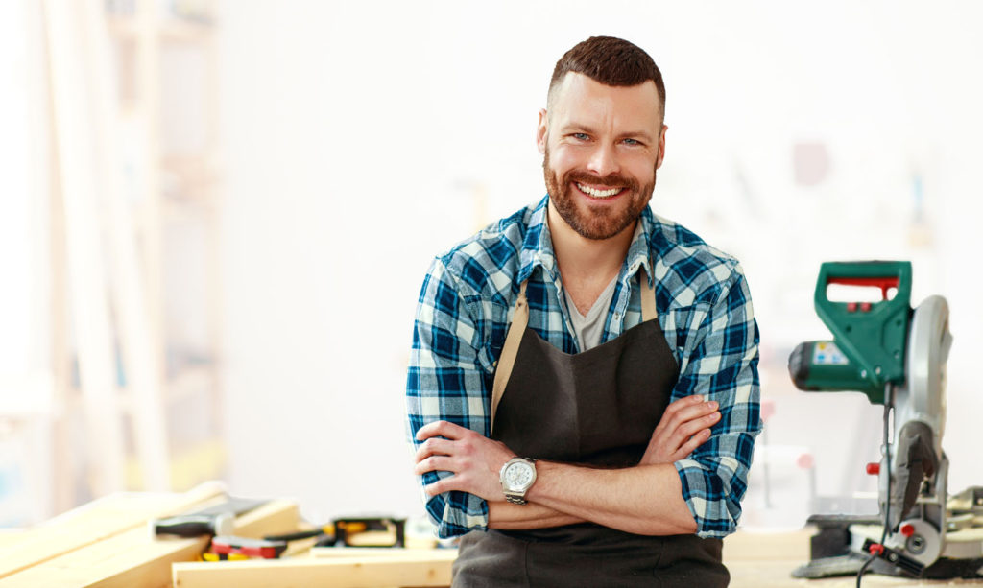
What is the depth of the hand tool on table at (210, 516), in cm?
312.1
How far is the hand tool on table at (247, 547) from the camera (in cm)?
306.2
